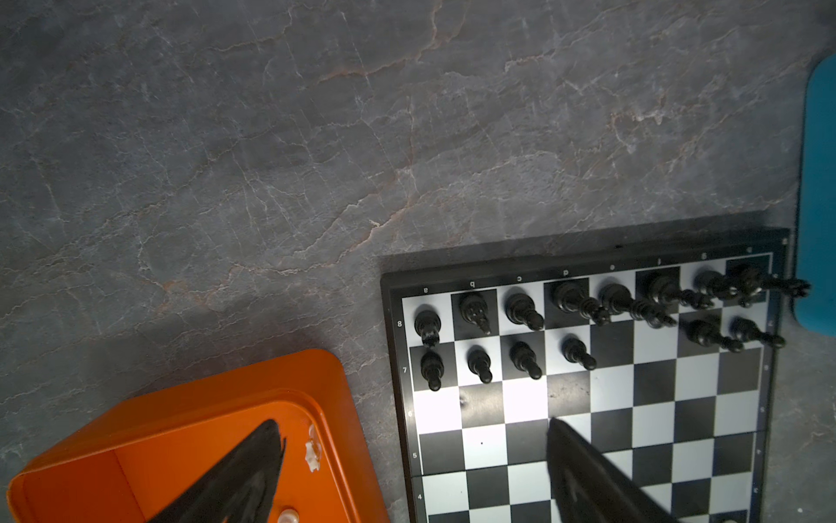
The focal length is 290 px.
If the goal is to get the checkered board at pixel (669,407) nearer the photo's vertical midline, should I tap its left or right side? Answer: Right
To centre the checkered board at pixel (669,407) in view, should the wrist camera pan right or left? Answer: Right
